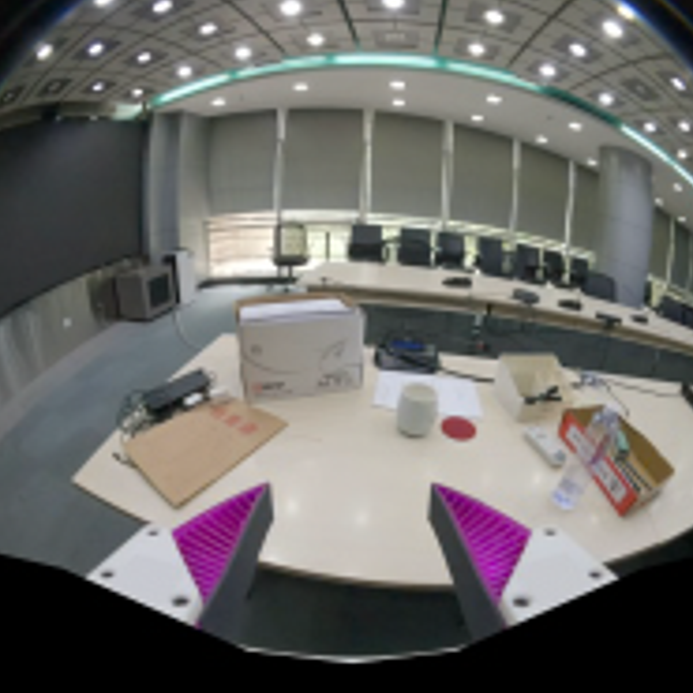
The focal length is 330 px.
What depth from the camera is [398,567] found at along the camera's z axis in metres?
0.41

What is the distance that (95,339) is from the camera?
314.0 cm

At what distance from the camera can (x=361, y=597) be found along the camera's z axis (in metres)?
0.98

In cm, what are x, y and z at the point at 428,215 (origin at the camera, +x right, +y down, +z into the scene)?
(137.8, -224.0, 512.4)

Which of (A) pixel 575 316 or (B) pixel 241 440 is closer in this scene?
(B) pixel 241 440

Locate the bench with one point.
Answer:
(365, 473)

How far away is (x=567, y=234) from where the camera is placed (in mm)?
5116

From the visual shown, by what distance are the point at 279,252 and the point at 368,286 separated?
3.36 metres

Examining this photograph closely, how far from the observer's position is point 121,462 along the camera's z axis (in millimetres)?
563

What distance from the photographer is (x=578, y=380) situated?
1.00 metres

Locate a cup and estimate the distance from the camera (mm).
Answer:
(417,410), 684 mm

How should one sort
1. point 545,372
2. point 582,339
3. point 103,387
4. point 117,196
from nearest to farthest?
1. point 545,372
2. point 103,387
3. point 582,339
4. point 117,196

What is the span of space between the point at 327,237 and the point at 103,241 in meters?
3.27

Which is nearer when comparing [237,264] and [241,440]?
[241,440]

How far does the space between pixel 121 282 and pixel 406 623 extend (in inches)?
177.54

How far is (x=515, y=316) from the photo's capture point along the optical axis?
2019 millimetres

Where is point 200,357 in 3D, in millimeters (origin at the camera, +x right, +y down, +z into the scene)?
(-502, 33, 1047)

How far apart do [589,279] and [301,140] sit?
4656 millimetres

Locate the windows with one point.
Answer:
(383,166)

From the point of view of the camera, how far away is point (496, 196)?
194.65 inches
